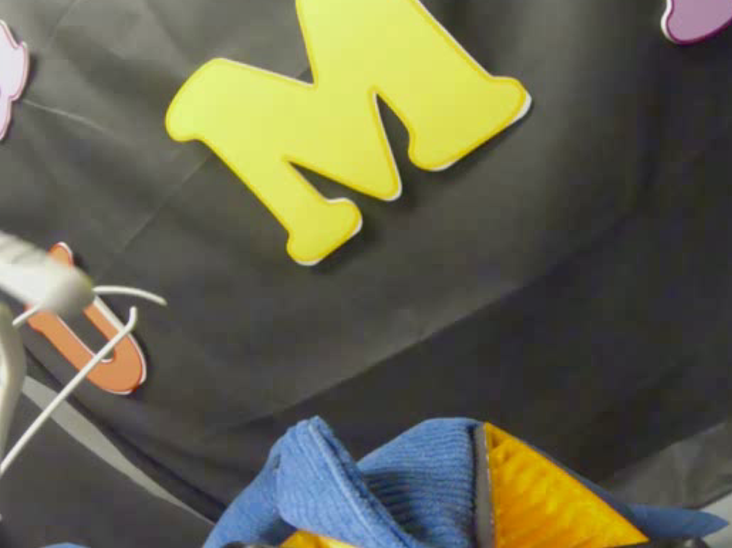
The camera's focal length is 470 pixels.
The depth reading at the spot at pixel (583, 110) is 39.2 centimetres.
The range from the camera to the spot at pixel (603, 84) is 37.5 centimetres.
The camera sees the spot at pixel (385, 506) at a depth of 9.3 centimetres.
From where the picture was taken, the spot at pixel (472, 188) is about 45.7 centimetres away.
